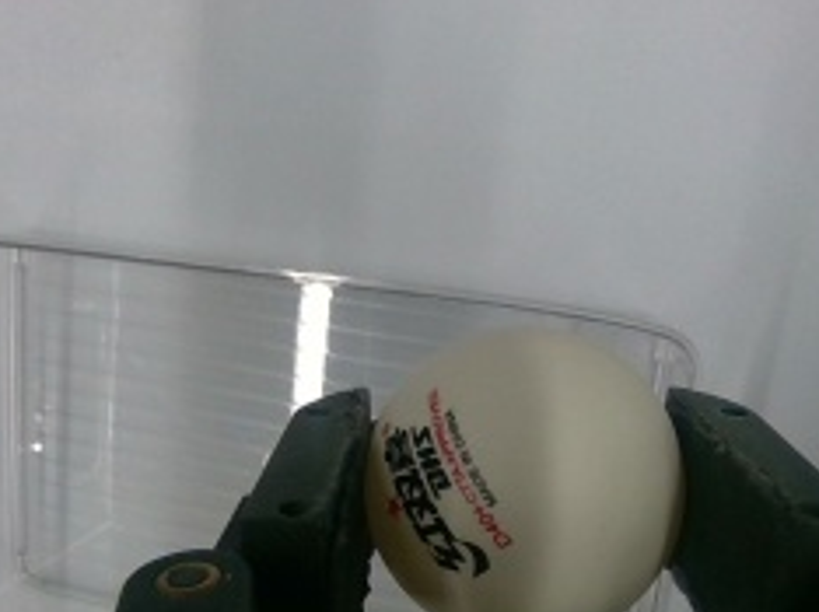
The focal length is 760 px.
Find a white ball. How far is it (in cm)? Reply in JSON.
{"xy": [526, 477], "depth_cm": 7.5}
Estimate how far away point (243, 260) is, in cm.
29.0
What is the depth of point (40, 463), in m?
0.33
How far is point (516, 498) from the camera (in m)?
0.07
